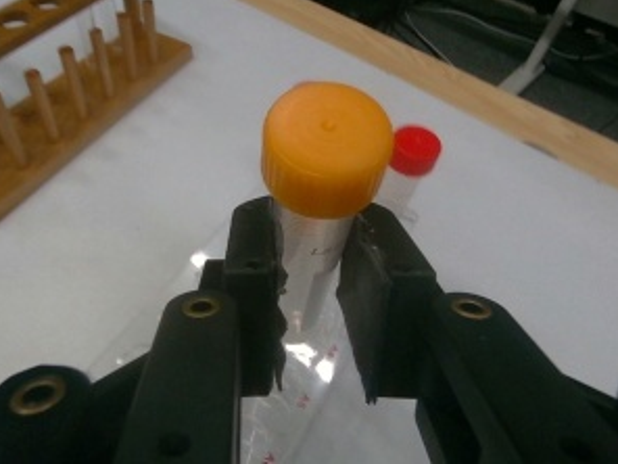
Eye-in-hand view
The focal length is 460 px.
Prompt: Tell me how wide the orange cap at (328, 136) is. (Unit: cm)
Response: 1.8

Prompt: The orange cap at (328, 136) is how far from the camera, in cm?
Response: 6.3

